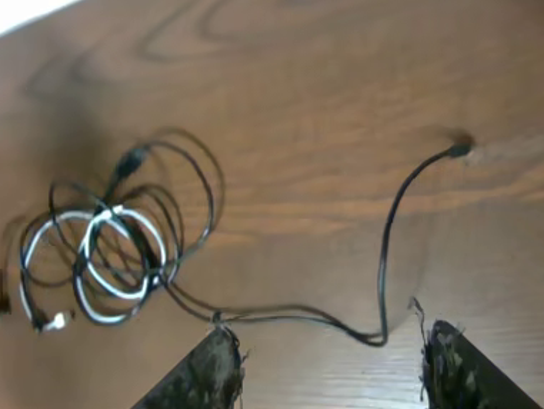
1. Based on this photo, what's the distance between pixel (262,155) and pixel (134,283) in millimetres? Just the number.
211
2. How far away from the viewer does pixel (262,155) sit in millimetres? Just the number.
479
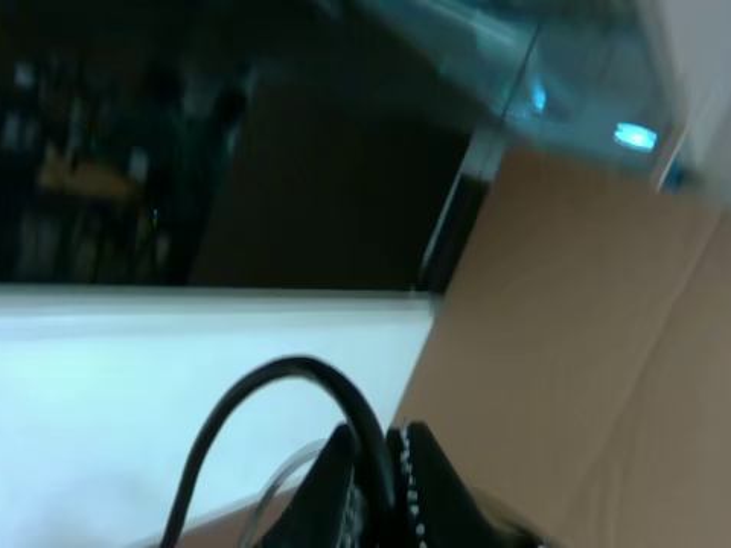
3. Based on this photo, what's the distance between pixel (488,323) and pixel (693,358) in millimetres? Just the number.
371
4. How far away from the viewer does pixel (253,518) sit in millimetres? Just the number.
842
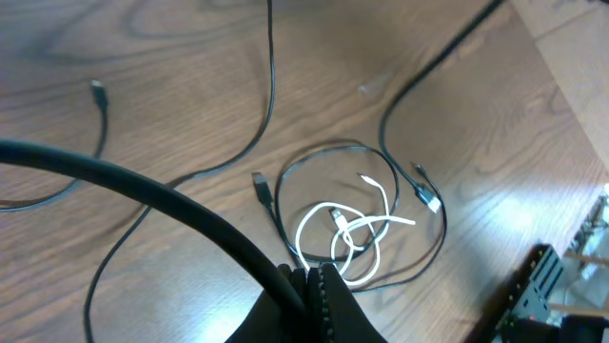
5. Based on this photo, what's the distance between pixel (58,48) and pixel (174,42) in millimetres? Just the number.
120
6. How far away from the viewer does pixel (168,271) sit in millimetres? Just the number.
335
